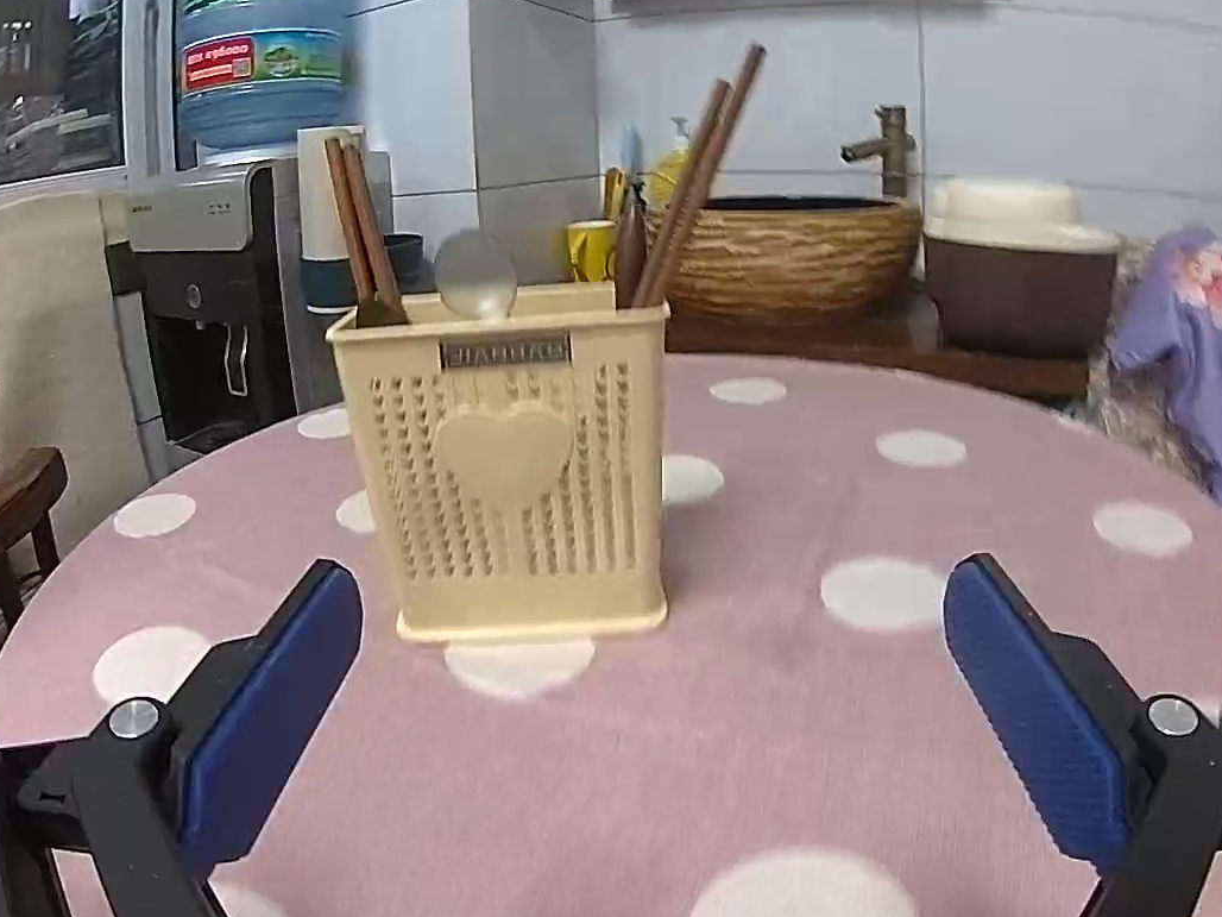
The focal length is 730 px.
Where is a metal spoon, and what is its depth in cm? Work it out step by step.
Pixel: (476, 272)
Endpoints: (434, 277), (513, 269)
Span in pixels = sqrt((513 - 434)^2 + (277 - 269)^2) = 79 px
Physical span ≈ 3.4 cm
Distance = focal length * physical span / span in pixels = 730 * 3.4 / 79 = 31.4 cm
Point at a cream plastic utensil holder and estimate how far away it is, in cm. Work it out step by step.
Pixel: (521, 457)
Endpoints: (364, 475), (661, 454)
Span in pixels = sqrt((661 - 364)^2 + (475 - 454)^2) = 298 px
Physical span ≈ 13.0 cm
Distance = focal length * physical span / span in pixels = 730 * 13.0 / 298 = 31.8 cm
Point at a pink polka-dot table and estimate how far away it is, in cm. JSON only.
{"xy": [770, 778], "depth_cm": 23.7}
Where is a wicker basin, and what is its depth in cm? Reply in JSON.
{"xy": [788, 255], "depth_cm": 83.6}
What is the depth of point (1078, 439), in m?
0.517
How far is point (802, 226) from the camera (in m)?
0.823
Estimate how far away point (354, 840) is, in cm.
20.2
